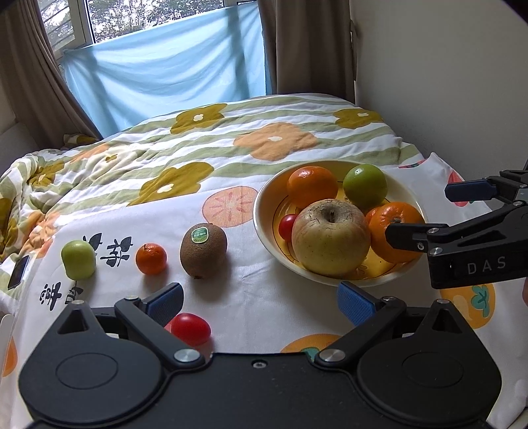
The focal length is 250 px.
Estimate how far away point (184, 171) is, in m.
0.75
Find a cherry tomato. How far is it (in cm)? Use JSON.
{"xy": [187, 326], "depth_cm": 19.4}
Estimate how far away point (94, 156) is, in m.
0.93
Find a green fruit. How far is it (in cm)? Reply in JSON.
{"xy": [78, 255], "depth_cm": 24.6}
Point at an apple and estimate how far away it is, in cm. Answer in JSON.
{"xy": [330, 234], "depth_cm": 18.9}
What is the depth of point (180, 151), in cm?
85.8
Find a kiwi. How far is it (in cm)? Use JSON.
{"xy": [204, 245], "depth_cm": 24.2}
